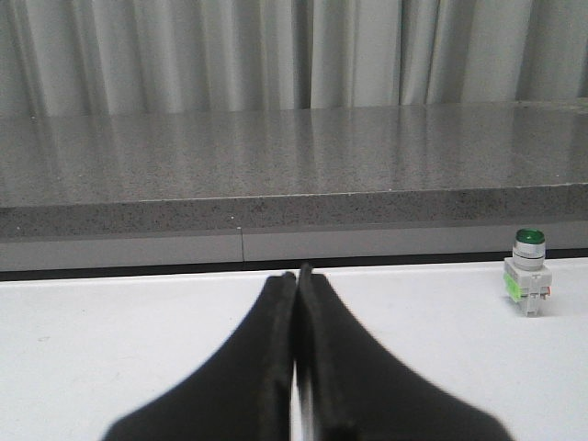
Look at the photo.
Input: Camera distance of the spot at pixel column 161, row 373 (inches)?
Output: Approximately 15.3 in.
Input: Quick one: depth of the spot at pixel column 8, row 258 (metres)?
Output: The depth is 0.549 m.
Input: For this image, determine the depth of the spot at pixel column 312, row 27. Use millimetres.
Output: The depth is 1018 mm.
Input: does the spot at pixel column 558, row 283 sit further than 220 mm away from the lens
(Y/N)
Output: Y
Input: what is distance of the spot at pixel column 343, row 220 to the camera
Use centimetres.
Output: Somewhere near 52.4 cm.
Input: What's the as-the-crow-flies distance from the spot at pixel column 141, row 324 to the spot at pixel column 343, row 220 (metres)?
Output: approx 0.244 m
